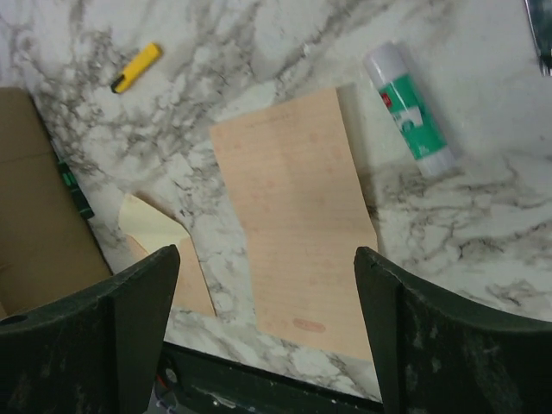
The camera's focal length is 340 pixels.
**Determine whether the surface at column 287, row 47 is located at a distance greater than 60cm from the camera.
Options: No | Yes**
No

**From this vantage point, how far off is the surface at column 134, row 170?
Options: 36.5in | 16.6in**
16.6in

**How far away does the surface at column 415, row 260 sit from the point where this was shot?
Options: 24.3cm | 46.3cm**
24.3cm

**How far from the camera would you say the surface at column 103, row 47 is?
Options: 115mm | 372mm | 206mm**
372mm

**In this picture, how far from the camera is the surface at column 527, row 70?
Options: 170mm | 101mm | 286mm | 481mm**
170mm

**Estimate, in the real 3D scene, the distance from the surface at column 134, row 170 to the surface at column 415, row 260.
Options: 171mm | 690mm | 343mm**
343mm

